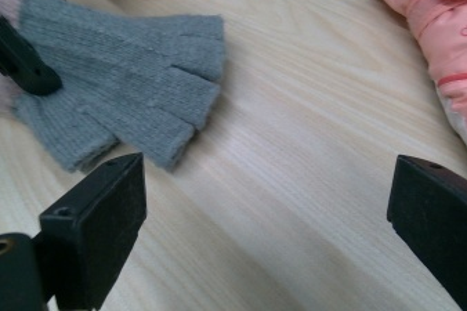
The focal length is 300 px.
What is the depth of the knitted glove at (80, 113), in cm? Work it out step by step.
Physical span ≈ 8.5 cm
Endpoints: (70, 169), (99, 13)
Apparent span = √((99 − 70)² + (169 − 13)²) = 159 px
Distance from the camera = focal length × physical span ÷ apparent span = 300 × 8.5 ÷ 159 = 16.0 cm
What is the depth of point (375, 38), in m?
0.192
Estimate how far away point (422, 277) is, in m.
0.120
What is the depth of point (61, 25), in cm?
15.6
